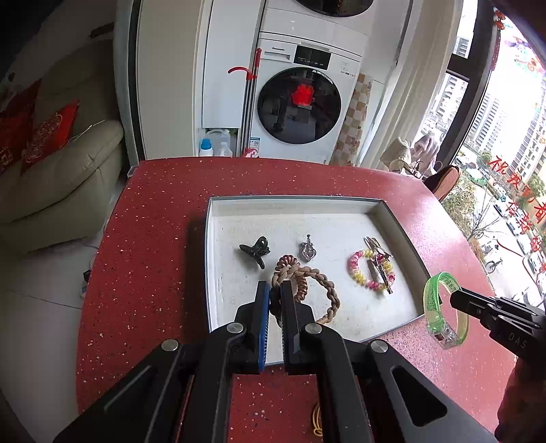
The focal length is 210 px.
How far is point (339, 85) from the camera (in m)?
0.964
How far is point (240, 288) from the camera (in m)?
0.233
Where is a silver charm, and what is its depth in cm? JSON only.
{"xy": [307, 251], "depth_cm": 27.4}
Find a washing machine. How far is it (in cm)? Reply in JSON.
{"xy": [306, 80], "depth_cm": 93.3}
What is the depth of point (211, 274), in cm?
22.6
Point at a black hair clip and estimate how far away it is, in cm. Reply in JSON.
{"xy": [256, 251], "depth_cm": 25.0}
